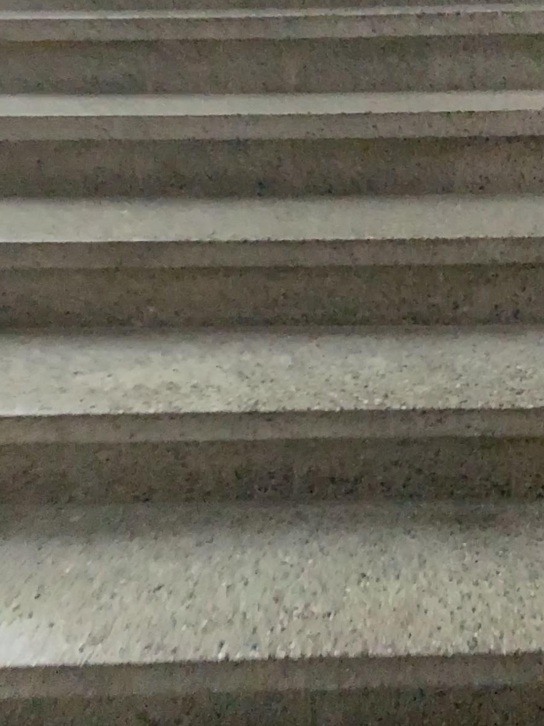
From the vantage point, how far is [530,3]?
79.8 inches

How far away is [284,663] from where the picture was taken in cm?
112

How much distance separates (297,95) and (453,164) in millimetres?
341

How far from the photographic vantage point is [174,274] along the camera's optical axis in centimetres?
158

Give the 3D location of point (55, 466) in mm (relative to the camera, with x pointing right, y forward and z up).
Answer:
(-306, 1392, -145)

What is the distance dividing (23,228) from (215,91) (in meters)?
0.64

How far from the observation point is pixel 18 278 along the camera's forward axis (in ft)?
5.20

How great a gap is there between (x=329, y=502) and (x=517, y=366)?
1.12ft

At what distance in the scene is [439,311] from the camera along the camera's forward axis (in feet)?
5.27

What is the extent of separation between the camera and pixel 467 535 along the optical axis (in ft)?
4.31

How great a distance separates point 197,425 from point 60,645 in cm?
35

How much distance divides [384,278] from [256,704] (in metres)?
0.70

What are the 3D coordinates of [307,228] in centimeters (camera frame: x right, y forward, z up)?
(6, 160, 22)

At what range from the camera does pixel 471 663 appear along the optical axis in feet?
3.66

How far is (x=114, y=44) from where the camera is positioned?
81.8 inches

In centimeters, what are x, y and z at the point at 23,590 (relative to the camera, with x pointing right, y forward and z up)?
(-30, 121, -28)

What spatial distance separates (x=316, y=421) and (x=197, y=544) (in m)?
0.23

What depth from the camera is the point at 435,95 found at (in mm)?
1825
